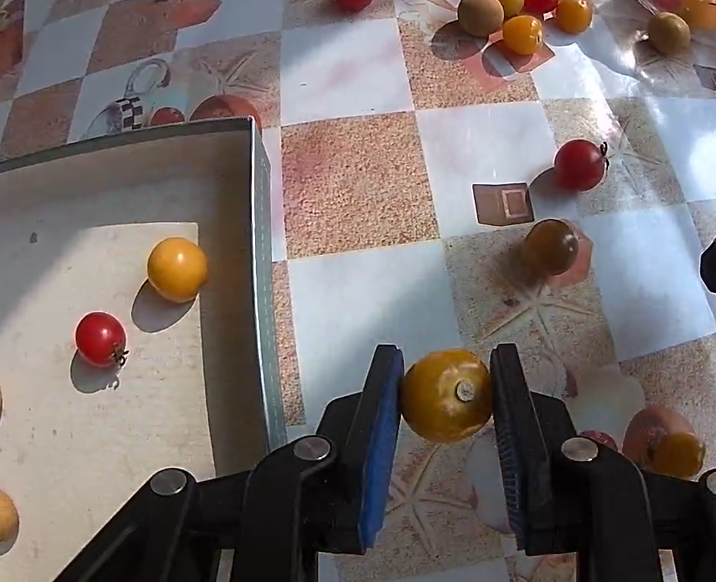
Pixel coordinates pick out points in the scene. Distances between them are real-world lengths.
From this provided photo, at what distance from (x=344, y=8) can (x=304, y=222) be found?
0.13 metres

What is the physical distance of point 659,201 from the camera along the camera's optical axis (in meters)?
0.19

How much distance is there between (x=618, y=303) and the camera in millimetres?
181

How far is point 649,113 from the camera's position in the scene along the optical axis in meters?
0.20

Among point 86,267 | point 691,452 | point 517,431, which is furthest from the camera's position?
point 86,267

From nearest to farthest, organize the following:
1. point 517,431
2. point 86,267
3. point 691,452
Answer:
1. point 517,431
2. point 691,452
3. point 86,267

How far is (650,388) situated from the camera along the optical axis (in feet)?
0.56

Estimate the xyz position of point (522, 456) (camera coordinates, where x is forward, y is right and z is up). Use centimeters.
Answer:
(7.7, 2.8, -3.0)

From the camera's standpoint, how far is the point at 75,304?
0.632 ft

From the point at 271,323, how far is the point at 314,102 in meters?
0.11

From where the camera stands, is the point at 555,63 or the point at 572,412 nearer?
the point at 572,412

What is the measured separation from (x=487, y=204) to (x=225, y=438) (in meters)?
0.14

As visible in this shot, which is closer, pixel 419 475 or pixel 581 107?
pixel 419 475

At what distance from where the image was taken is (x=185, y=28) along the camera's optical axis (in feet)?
0.78

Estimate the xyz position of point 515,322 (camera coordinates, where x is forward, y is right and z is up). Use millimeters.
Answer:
(183, 63, -13)

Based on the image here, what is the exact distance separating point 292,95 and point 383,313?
0.382ft

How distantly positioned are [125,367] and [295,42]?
0.593 ft

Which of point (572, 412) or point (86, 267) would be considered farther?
point (86, 267)

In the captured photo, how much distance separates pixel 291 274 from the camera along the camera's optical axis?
19.4 cm

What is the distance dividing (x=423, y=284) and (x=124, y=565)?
5.99 inches

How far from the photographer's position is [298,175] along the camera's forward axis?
0.21 meters

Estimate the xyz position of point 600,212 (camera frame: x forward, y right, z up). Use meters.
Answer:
(0.193, 0.109, 0.034)

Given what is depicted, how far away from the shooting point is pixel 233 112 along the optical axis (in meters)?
0.22
